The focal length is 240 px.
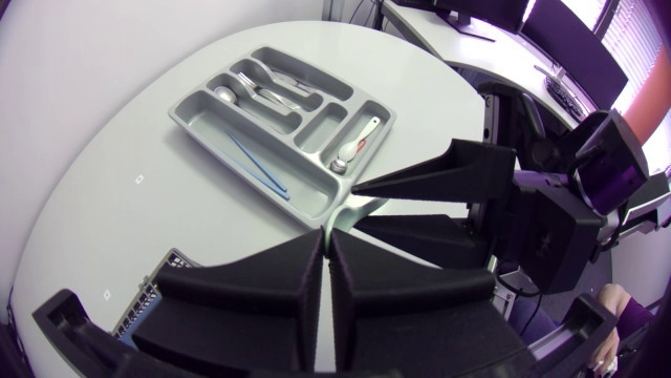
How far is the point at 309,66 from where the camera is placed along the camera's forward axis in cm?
47.7

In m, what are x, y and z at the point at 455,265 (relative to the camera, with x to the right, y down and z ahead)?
(0.077, 0.056, 0.119)

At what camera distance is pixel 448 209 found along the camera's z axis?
0.387 m

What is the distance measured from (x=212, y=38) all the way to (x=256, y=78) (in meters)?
0.326

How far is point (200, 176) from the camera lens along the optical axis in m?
0.373

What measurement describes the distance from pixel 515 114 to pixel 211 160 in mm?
429

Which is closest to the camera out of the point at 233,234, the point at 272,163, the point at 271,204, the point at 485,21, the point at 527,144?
the point at 233,234

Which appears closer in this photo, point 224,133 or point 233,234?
point 233,234

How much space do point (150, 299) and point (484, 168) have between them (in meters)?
0.301

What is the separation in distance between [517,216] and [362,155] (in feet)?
1.088

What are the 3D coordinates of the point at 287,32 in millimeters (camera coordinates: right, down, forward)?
(-119, -436, 648)

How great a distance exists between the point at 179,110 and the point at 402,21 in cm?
94.4

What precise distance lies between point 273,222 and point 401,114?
349mm

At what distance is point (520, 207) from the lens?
0.322 feet

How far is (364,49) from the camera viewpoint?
628mm

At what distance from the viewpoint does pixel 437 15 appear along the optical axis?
95.6cm

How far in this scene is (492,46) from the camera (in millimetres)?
880

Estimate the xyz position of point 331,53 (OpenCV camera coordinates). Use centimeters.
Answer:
(1.7, -32.5, 59.8)

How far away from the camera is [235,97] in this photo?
1.507ft

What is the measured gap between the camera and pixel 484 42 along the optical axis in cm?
88.7

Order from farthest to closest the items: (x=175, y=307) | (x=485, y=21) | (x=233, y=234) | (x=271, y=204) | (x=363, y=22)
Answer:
(x=363, y=22) → (x=485, y=21) → (x=271, y=204) → (x=233, y=234) → (x=175, y=307)

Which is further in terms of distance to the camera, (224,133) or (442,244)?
(224,133)

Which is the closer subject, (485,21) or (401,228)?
(401,228)
